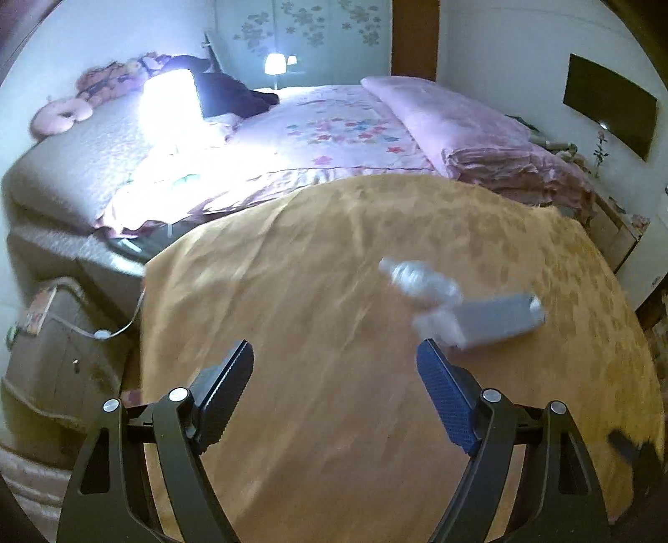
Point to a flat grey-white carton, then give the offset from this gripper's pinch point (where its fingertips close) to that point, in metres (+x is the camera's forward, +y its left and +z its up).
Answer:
(497, 320), offset (0.025, -0.117, 0.004)

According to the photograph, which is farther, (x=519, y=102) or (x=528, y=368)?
(x=519, y=102)

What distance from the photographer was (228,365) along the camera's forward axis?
0.291 feet

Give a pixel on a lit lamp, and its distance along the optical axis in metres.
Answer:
[171,105], 0.443 metres

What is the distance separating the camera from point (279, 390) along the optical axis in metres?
0.156

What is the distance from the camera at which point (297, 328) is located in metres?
0.186

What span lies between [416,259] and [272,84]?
11.217ft

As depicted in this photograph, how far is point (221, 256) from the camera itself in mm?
232

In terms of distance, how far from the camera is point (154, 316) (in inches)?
8.28

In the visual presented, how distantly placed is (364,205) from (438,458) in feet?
0.853

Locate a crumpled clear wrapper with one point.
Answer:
[418, 280]

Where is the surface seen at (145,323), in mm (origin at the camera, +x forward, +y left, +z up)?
(218, 201, -48)

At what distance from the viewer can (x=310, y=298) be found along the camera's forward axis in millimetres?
203

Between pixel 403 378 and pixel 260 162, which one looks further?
pixel 260 162

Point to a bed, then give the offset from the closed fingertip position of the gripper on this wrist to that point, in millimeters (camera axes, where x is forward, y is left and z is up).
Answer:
(334, 125), offset (777, -3, 642)

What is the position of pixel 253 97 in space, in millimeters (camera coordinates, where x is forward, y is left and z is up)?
(1139, 453, 1010)

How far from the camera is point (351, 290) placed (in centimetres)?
20.9

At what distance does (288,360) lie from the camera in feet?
0.558

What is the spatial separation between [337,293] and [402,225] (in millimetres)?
112

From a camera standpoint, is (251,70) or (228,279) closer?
(228,279)

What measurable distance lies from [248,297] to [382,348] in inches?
4.46

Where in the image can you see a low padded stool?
(54, 347)
